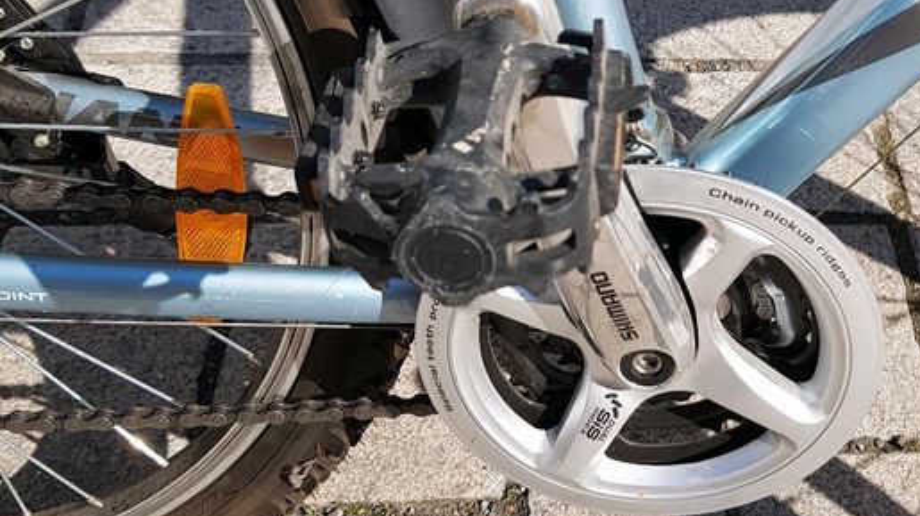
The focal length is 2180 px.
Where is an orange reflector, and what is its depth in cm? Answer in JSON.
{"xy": [209, 175], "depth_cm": 91.5}
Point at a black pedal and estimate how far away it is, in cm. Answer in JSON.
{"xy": [458, 159], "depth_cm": 73.2}
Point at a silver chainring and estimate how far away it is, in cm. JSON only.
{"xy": [697, 409], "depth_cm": 91.9}
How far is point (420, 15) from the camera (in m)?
0.825
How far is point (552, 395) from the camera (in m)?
0.906
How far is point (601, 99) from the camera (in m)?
0.739
